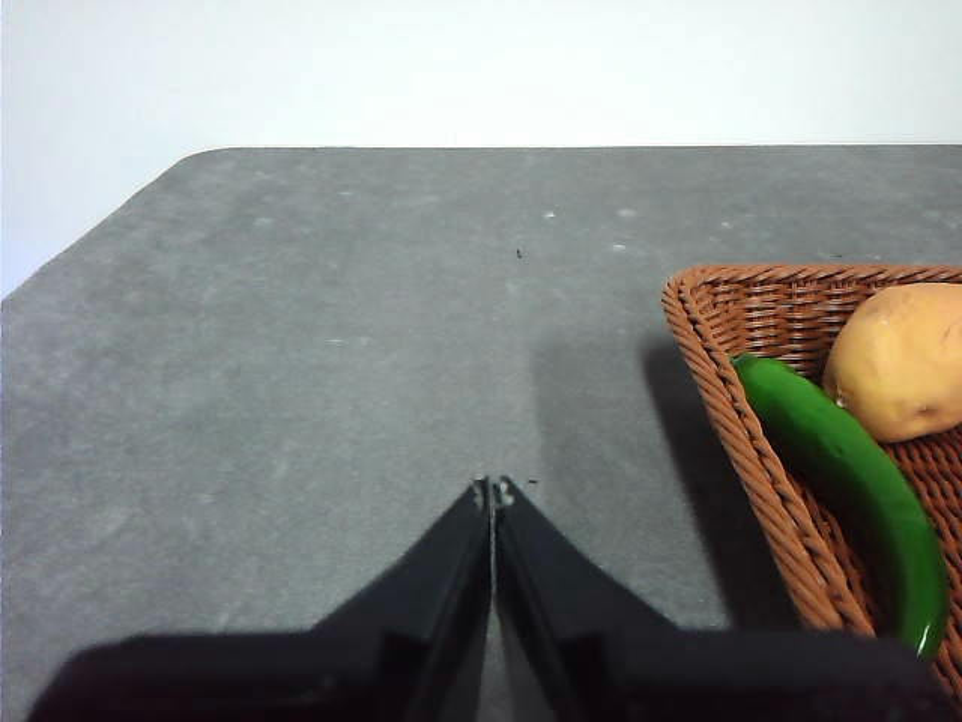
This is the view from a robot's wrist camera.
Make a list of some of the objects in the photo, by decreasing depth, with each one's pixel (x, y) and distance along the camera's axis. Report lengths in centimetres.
- brown wicker basket: [794, 315]; 34.8 cm
- yellow potato: [895, 364]; 27.9 cm
- green cucumber: [847, 470]; 25.7 cm

